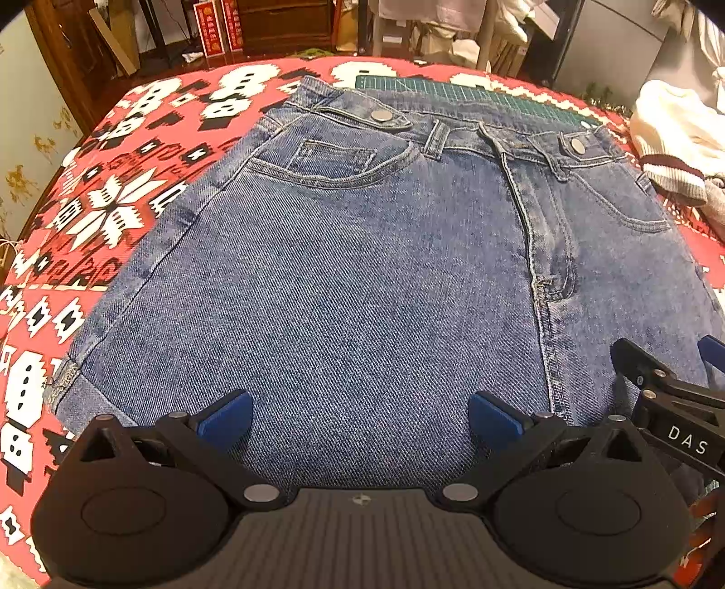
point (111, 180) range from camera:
223 millimetres
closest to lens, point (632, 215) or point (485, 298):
point (485, 298)
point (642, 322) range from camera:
167 millimetres
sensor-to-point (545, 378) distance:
150 millimetres
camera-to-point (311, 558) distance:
44 millimetres
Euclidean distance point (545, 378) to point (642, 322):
99 millimetres
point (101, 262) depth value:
187 millimetres
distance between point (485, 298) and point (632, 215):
182 millimetres
